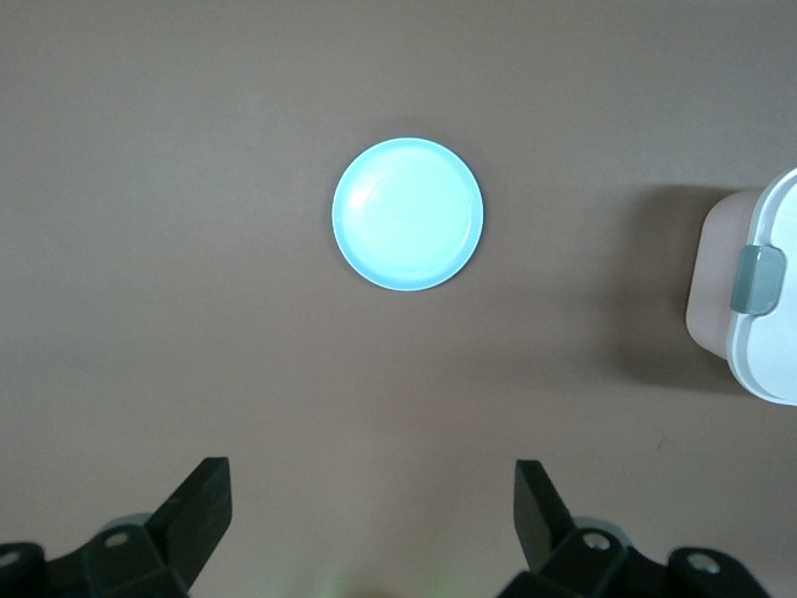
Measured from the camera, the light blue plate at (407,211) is 60.4 centimeters away.
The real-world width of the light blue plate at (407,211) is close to 18.5 centimeters.
